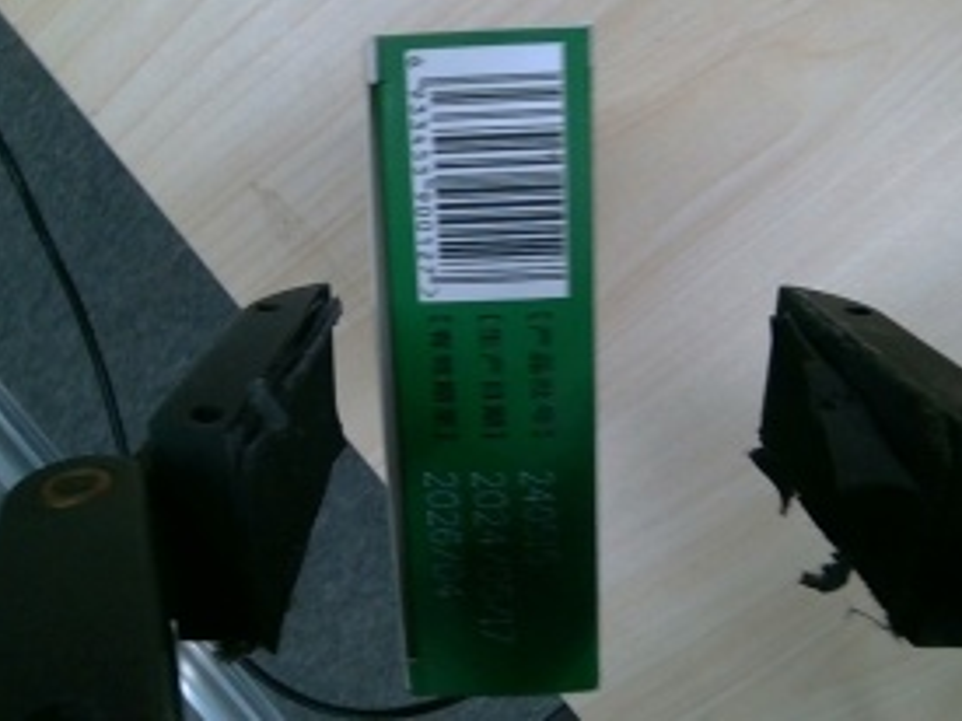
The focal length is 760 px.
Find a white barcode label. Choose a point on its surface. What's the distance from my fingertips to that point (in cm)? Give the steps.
Where the fingertips would meet: at (554, 344), depth: about 11.2 cm
White barcode label: at (487, 152), depth: about 9.4 cm
Ahead = object depth - fingertip depth = 9.4 - 11.2 = -1.8 cm
Right of the fingertips: about -1.0 cm
Down from the fingertips: about -2.5 cm
Straight-line distance = sqrt(ahead^2 + right^2 + down^2) = sqrt((-1.8)^2 + (-1.0)^2 + (-2.5)^2) = 3.2 cm
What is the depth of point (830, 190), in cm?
22.6
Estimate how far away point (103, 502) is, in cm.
6.6
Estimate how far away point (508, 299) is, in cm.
9.8
